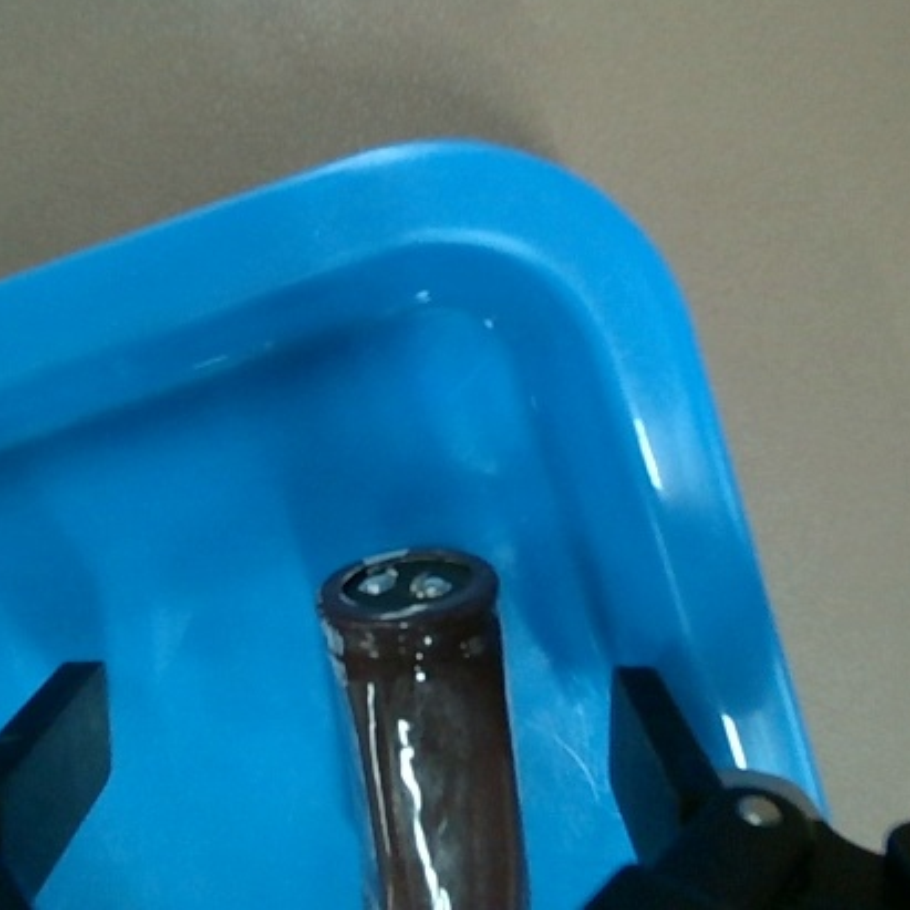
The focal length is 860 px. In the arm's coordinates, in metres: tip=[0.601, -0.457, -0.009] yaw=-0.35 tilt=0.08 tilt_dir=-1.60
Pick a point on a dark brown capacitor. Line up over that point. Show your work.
Dark brown capacitor: at (426, 725)
Where the gripper would land: (360, 712)
Gap right in the picture ≈ 0.012 m
Gap up in the picture ≈ 0.014 m
Picture right, in the arm's axes = (cos(yaw), sin(yaw)) = (cos(-0.35), sin(-0.35)) = (0.939, -0.343)
Picture up, in the arm's axes = (-sin(yaw), cos(yaw)) = (0.343, 0.939)
Move = gap right × picture right + gap up × picture up = 0.012 × (0.939, -0.343) + 0.014 × (0.343, 0.939) = (0.016, 0.009) m
Goal = tip + move = (0.601, -0.457) + (0.016, 0.009) = (0.617, -0.448) m
Distance to move = √(0.016² + 0.009²) = 0.018 m
Already lined up (within 0.02 m)? 0.018 < 0.02, so yes
